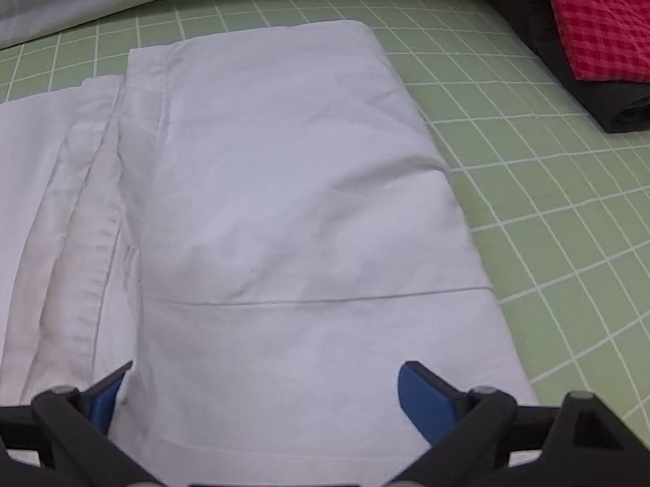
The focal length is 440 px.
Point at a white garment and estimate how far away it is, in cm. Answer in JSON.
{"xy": [300, 232], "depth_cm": 20.7}
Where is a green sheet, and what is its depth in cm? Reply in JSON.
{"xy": [612, 248], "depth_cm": 24.3}
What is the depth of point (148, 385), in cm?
17.0
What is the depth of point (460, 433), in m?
0.070
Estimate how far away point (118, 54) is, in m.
0.319
